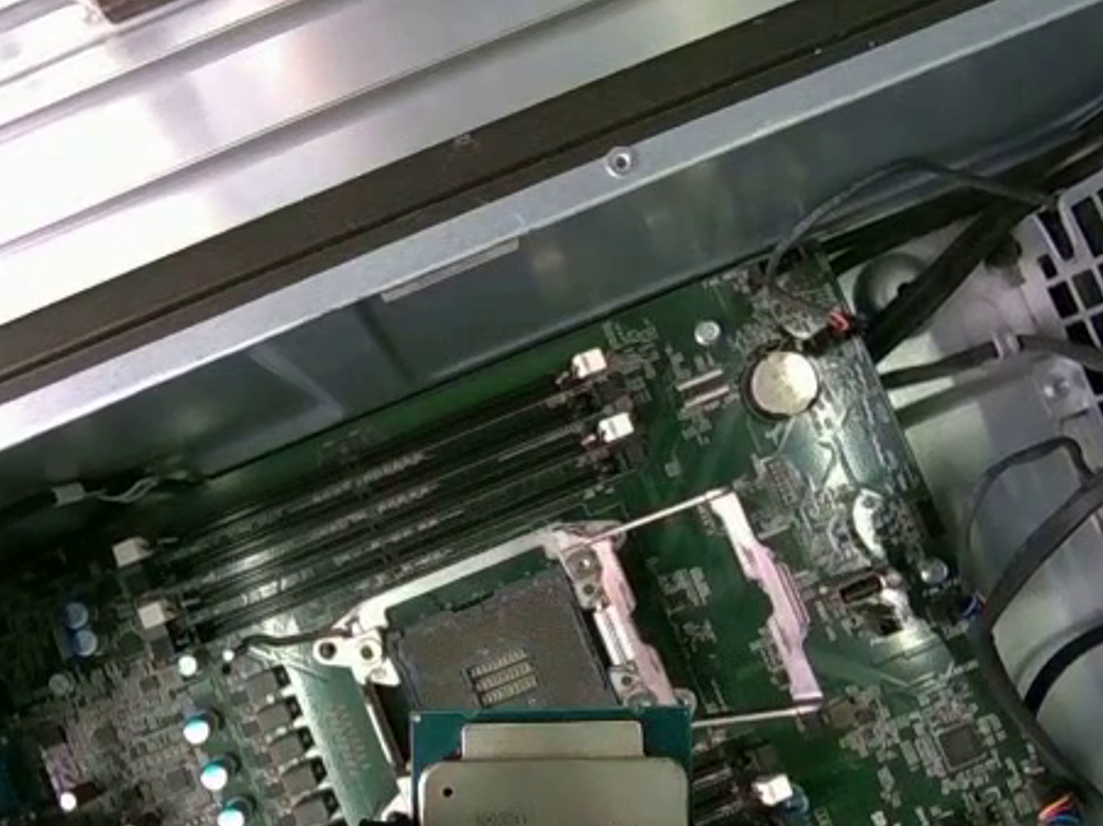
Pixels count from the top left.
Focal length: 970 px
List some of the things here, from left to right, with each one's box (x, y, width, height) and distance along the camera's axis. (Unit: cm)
- black cable: [761, 156, 291, 132], 28.9 cm
- black cable: [819, 188, 174, 83], 31.4 cm
- black cable: [959, 437, 132, 142], 31.1 cm

